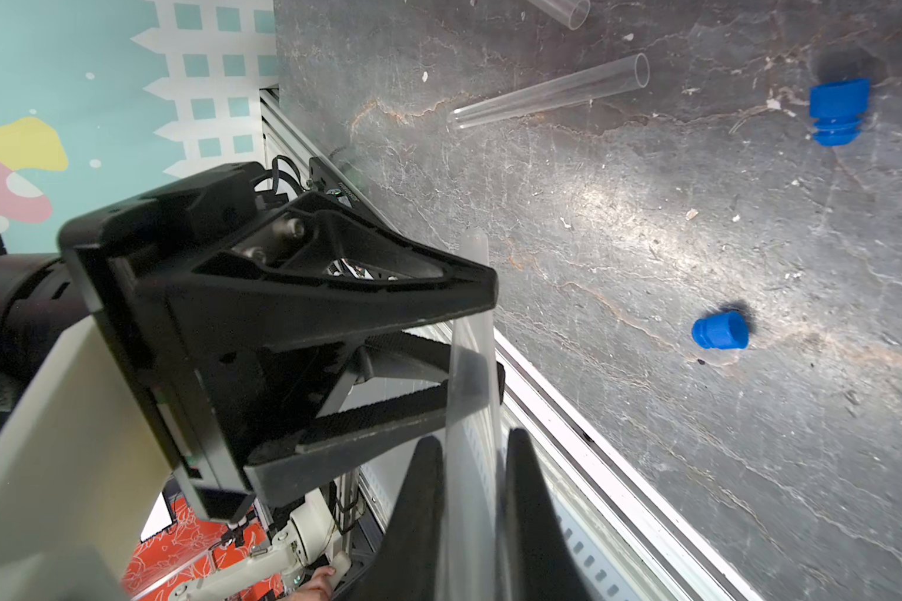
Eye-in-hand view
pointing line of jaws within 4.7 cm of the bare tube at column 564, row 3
nope

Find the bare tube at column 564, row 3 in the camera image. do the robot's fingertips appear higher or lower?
The robot's fingertips are lower in the camera image.

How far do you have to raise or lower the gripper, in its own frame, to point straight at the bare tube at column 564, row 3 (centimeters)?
You'd move 10.1 cm up.

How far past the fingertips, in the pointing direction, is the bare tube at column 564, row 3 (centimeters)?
About 18.4 cm along the axis.

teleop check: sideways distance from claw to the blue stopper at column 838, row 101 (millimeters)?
I'd say 131 mm right.

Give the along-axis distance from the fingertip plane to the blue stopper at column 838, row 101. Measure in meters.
0.084 m from the fingertips.

